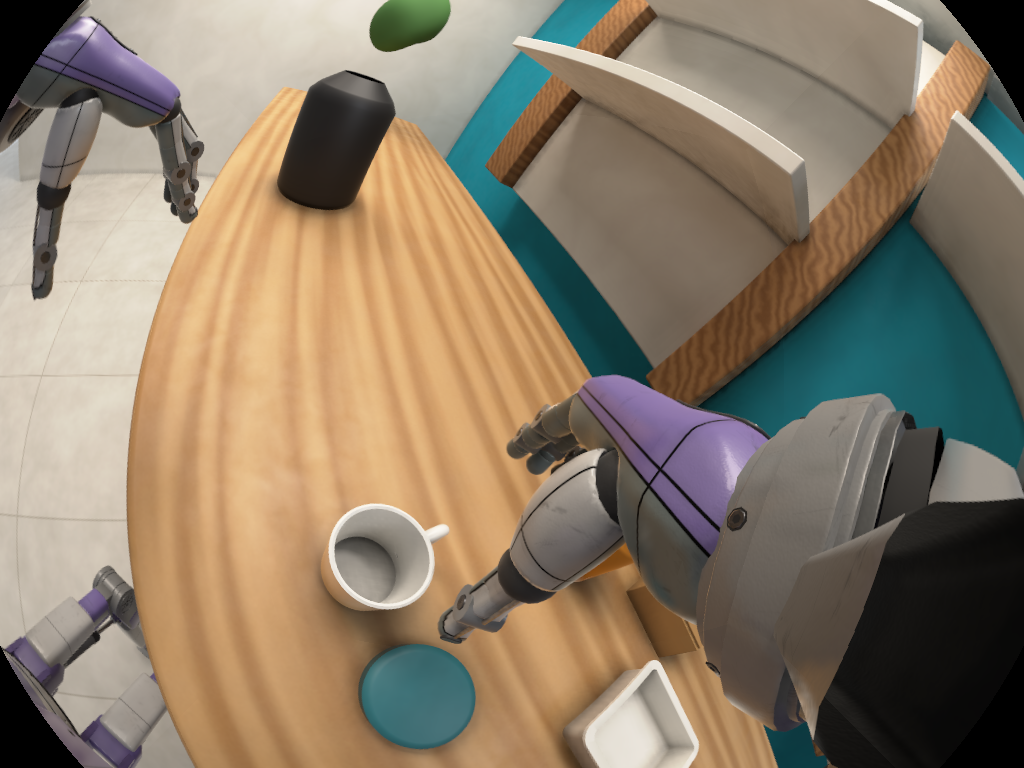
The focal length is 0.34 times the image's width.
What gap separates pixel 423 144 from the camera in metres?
1.26

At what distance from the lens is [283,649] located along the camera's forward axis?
18.1cm

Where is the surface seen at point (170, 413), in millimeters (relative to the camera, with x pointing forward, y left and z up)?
(225, 341, -29)

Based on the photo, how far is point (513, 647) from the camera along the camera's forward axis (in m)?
0.30

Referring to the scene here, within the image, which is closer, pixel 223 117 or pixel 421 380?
pixel 421 380

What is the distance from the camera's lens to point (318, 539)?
0.26 metres

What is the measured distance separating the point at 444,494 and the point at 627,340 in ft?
4.00

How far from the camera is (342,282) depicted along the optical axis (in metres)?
0.48

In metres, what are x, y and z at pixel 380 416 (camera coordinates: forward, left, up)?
(0.389, 0.156, -0.038)

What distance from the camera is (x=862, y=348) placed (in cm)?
60.9

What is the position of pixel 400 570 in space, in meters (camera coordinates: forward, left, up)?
(0.274, 0.102, -0.170)

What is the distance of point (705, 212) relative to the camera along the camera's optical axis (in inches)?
36.12

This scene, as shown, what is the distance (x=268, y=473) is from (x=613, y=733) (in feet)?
1.64

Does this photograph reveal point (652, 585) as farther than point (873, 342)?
No

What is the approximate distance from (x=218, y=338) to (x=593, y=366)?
56.26 inches

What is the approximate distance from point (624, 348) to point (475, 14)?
2.64 m

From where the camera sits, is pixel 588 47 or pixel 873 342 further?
pixel 588 47

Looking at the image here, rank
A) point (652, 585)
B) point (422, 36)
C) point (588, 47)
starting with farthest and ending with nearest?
point (588, 47) > point (422, 36) > point (652, 585)

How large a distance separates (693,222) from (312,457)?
3.930ft

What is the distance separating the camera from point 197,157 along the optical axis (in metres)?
0.12

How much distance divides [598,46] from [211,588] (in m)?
2.06

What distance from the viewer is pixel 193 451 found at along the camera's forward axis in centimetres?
22.7

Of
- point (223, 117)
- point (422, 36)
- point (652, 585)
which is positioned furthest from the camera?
point (223, 117)
